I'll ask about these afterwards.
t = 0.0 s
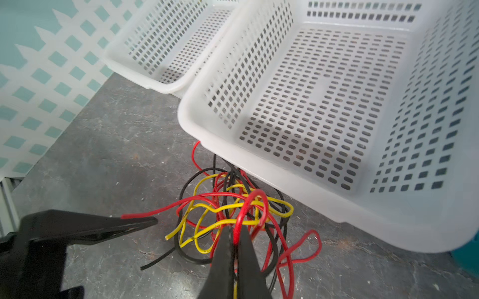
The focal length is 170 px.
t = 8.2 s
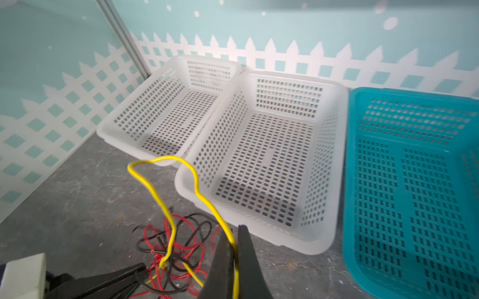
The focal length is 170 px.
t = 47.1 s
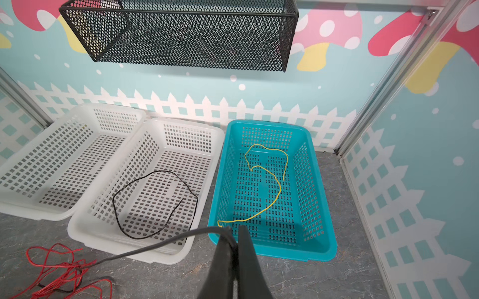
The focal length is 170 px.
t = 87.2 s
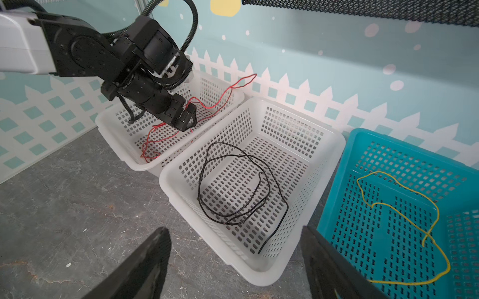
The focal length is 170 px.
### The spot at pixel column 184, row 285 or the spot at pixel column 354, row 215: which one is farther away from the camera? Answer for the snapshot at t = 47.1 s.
The spot at pixel column 354, row 215.

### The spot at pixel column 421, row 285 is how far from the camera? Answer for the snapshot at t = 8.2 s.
26.1cm.

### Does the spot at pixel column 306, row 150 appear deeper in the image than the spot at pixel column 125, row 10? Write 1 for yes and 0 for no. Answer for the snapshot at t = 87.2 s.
0

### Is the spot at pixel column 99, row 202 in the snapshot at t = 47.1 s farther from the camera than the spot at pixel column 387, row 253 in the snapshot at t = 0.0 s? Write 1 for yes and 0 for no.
1

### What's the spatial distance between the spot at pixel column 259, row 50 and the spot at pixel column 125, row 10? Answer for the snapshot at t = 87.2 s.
50.6cm.

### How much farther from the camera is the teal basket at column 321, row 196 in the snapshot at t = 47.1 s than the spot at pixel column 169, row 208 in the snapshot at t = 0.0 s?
12.2cm.

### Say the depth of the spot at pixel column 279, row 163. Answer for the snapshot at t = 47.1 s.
58.7cm.

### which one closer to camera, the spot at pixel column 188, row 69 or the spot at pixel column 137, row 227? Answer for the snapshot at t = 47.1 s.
The spot at pixel column 137, row 227.

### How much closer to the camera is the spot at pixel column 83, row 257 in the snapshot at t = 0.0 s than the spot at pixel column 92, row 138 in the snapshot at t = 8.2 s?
25.9cm.

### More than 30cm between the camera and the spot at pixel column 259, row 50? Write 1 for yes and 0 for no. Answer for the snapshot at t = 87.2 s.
1

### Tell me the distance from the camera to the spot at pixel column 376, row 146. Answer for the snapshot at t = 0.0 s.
21.9cm.

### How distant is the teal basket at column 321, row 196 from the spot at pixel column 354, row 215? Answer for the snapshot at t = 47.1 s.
17.8cm.

